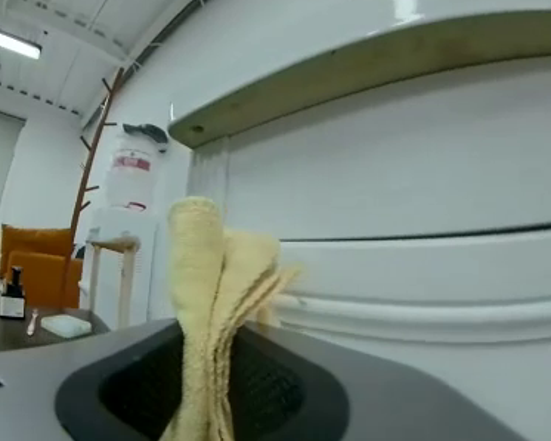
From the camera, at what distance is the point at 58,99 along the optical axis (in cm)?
222.4

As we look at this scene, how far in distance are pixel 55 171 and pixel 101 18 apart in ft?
8.199

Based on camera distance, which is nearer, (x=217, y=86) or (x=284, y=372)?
(x=284, y=372)

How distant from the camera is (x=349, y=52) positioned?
0.110m

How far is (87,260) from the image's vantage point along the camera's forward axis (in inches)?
34.55

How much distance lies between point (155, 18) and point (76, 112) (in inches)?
100.56

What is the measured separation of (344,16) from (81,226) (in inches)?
109.22

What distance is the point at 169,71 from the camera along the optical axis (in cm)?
143.7

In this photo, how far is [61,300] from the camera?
737mm

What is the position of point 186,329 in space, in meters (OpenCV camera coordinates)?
(-0.035, 0.047, 0.083)

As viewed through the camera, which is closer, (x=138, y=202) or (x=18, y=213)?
(x=138, y=202)

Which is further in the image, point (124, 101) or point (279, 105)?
point (124, 101)

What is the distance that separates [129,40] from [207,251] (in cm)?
311.3

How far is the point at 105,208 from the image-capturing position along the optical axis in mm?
841

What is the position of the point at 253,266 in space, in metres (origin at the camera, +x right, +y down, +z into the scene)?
(-0.009, 0.020, 0.098)

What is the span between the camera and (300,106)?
0.497ft

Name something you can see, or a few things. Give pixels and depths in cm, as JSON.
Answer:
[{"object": "cloth", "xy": [213, 294], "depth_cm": 8.7}]

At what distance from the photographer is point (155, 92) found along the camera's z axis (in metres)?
1.476
